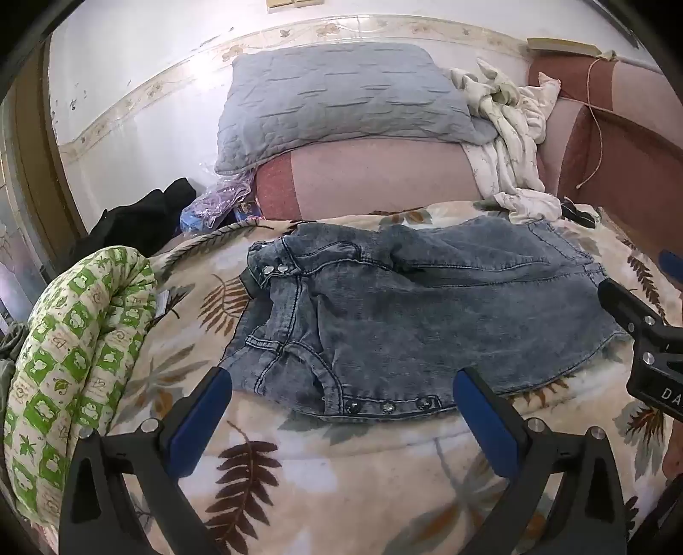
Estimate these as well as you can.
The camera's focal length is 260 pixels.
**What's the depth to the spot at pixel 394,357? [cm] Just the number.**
26.0

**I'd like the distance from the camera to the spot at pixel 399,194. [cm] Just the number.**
54.1

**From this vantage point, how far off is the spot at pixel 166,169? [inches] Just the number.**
27.0

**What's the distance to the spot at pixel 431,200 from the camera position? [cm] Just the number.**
54.7

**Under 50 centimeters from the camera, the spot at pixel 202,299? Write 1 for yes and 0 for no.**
1

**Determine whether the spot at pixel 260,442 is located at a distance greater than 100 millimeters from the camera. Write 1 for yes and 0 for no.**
1

